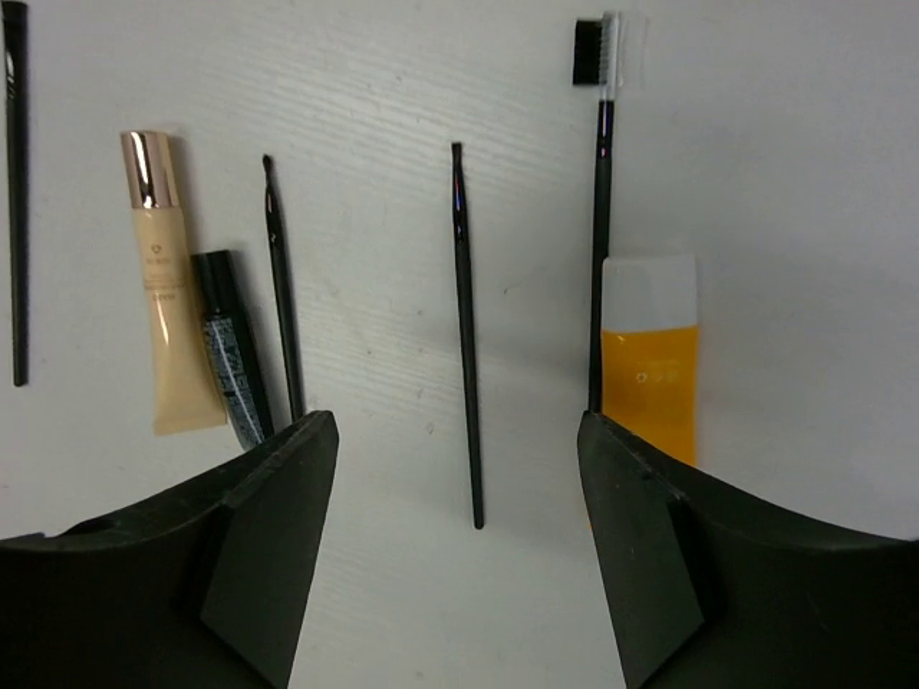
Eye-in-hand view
Horizontally, the orange tube located at (649, 379) is offset from the gripper to the right.
The orange tube located at (649, 379) appears at a camera distance of 21 cm.
Only counting the approach direction, the thin black pencil located at (463, 287) is forward of the fingertip plane by 8 cm.
